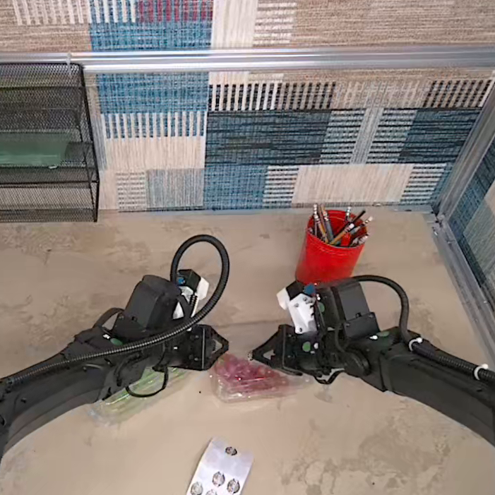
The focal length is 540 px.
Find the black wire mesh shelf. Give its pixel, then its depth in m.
(10, 145), 1.003 m
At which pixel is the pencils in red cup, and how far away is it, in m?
(354, 231), 0.985 m
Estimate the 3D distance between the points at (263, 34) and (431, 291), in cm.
61.3
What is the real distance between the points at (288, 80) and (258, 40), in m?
0.110
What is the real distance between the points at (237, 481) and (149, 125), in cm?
69.4
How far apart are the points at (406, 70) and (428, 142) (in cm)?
20.3
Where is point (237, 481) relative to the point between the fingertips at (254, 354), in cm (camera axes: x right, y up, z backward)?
-3.7, -18.7, 6.9
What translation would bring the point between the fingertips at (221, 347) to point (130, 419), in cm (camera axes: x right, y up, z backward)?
-15.1, -13.4, -5.6
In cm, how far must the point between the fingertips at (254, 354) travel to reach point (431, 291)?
45.1
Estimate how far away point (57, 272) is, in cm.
114.4
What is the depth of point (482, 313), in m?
1.106
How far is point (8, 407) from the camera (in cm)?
50.0
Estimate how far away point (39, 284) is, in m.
1.147
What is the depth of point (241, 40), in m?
0.955
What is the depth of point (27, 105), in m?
1.057
